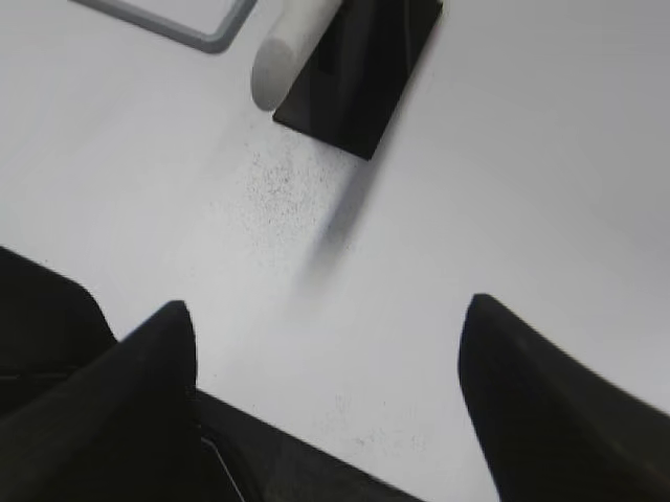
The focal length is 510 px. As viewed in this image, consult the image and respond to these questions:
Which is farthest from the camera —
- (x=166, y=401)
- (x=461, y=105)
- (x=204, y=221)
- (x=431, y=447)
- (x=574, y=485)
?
(x=461, y=105)

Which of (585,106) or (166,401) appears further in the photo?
(585,106)

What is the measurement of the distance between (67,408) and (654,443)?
0.263 ft

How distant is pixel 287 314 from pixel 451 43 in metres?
0.249

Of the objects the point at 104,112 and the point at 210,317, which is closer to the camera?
the point at 210,317

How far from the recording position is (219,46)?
0.390m

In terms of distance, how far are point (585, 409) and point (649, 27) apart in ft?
1.491

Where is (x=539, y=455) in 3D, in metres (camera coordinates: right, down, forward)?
(0.033, 0.036, 0.084)

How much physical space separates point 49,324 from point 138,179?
107 mm

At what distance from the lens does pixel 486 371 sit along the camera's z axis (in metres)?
0.106

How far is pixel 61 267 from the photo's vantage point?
32.4cm

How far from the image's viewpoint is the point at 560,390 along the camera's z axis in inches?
3.16

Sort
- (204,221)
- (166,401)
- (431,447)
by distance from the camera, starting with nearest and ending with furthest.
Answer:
(166,401)
(431,447)
(204,221)

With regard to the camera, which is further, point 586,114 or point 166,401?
point 586,114

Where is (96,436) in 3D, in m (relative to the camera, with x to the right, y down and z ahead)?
(-0.033, 0.028, 0.072)

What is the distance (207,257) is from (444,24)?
262 millimetres

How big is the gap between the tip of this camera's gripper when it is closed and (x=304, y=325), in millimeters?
201

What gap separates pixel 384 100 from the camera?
37.8 cm

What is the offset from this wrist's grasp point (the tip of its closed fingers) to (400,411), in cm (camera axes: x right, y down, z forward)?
(3.8, 8.0, 18.2)

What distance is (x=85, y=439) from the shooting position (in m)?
0.069

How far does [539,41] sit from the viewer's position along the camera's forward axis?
0.412m

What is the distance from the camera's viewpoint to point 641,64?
408mm

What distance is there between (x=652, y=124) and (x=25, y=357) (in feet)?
1.482

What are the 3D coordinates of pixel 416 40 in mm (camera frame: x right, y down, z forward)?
(61, -148, 400)

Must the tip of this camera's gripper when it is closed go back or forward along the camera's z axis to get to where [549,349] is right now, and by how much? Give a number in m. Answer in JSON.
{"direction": "back", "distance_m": 0.028}

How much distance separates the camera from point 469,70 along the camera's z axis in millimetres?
398

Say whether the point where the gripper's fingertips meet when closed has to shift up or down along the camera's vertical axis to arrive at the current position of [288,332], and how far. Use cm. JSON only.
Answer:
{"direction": "down", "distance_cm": 3.7}
